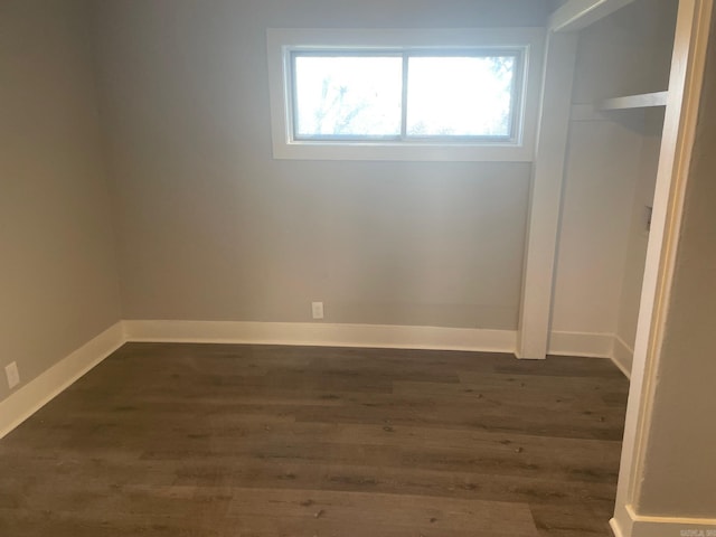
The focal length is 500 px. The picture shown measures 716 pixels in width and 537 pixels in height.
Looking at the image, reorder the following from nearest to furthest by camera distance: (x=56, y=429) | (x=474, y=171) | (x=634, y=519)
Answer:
1. (x=634, y=519)
2. (x=56, y=429)
3. (x=474, y=171)

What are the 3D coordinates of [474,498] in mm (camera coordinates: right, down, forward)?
(482, 947, 2055)

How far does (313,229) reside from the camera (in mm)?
3322

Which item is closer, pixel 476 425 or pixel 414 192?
pixel 476 425

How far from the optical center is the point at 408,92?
3.15 meters

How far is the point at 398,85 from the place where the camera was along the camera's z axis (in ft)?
10.3

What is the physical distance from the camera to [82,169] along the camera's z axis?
306cm

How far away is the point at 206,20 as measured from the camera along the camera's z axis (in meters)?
3.02

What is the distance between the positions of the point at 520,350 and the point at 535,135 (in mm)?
1381

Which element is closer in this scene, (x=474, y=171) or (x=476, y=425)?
(x=476, y=425)

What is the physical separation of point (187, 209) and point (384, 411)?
1.84 meters

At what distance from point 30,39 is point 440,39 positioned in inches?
87.9

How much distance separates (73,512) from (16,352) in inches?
40.6

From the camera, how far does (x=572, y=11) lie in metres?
2.45

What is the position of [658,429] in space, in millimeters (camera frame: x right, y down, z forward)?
(1033, 552, 1716)

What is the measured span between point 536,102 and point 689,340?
1.85 meters

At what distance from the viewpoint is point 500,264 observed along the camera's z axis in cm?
329

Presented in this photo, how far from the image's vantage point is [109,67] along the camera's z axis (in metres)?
3.14

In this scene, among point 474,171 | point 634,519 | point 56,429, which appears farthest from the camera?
point 474,171

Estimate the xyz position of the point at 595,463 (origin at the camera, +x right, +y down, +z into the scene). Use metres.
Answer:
(1.08, 0.89, 2.26)

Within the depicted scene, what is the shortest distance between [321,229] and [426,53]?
128 cm

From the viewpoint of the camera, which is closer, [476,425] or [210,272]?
[476,425]

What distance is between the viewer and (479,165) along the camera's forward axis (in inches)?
124
